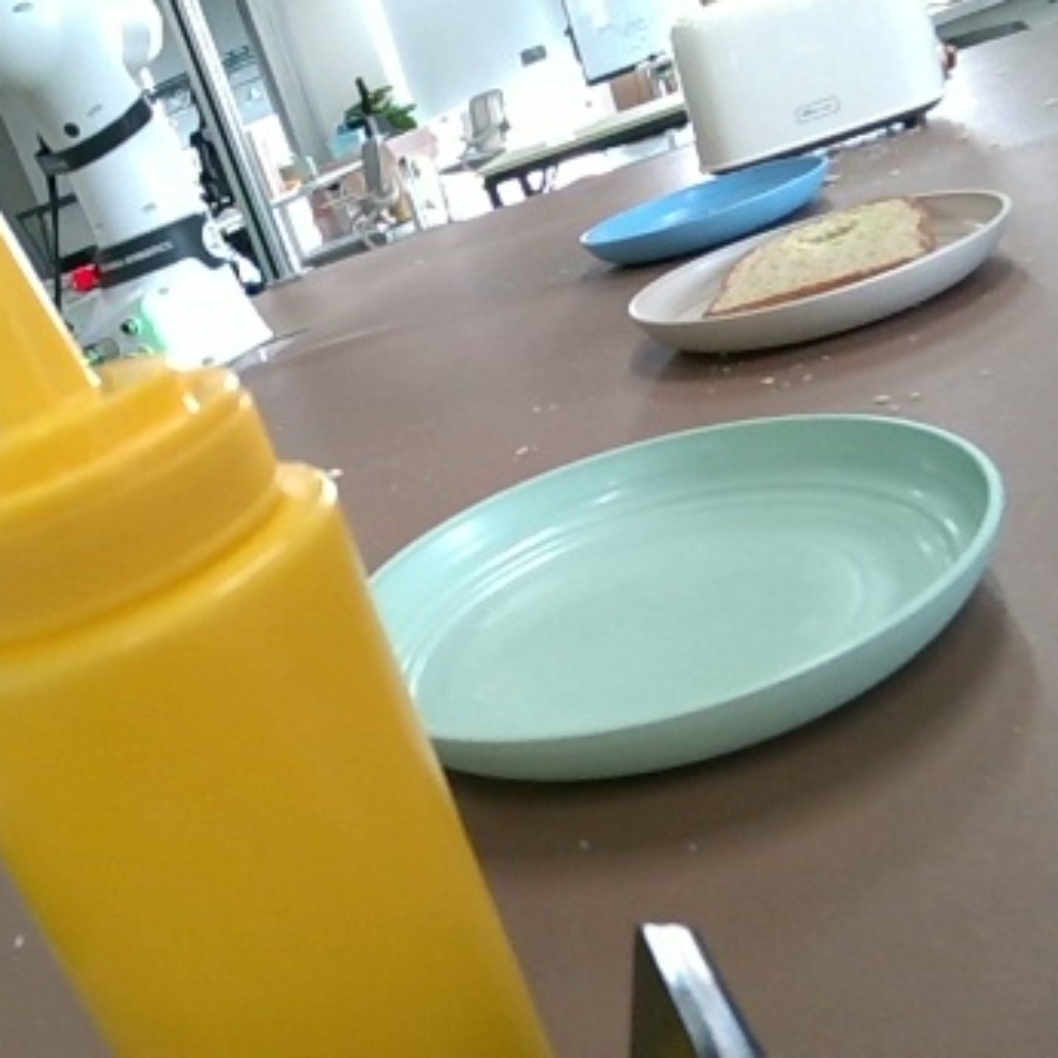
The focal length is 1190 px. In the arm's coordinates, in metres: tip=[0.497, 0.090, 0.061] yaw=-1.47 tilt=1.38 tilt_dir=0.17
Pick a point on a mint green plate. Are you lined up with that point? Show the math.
Mint green plate: pixel (670, 599)
Where the gripper would land if lowered vertically: below the image
Error right in the image ≈ 0.084 m
Error up in the image ≈ 0.201 m
Image right, in the arm's axes = (cos(yaw), sin(yaw)) = (cos(-1.47), sin(-1.47)) = (0.101, -0.995)
Image up, in the arm's axes = (-sin(yaw), cos(yaw)) = (0.995, 0.101)
Move = error right * image right + error up * image up = 0.084 * (0.101, -0.995) + 0.201 * (0.995, 0.101) = (0.208, -0.063) m
Goal = tip + move = (0.497, 0.090) + (0.208, -0.063) = (0.705, 0.027) m
Length of the move = sqrt(0.208^2 + (-0.063)^2) = 0.217 m
Lined up (within 0.02 m)? 0.217 >= 0.02, so no
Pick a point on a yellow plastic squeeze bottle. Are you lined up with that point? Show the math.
Yellow plastic squeeze bottle: pixel (151, 682)
Where the gripper would land if lowered vertically: below the image
Error right in the image ≈ 0.013 m
Error up in the image ≈ -0.044 m (measured in the arm's xy plane; from this camera angle, the point appears above the landing spot)
Image right, in the arm's axes = (cos(yaw), sin(yaw)) = (cos(-1.47), sin(-1.47)) = (0.101, -0.995)
Image up, in the arm's axes = (-sin(yaw), cos(yaw)) = (0.995, 0.101)
Move = error right * image right + error up * image up = 0.013 * (0.101, -0.995) + (-0.044) * (0.995, 0.101) = (-0.042, -0.017) m
Goal = tip + move = (0.497, 0.090) + (-0.042, -0.017) = (0.455, 0.073) m
Length of the move = sqrt((-0.042)^2 + (-0.017)^2) = 0.045 m
Lined up (within 0.02 m)? 0.045 >= 0.02, so no
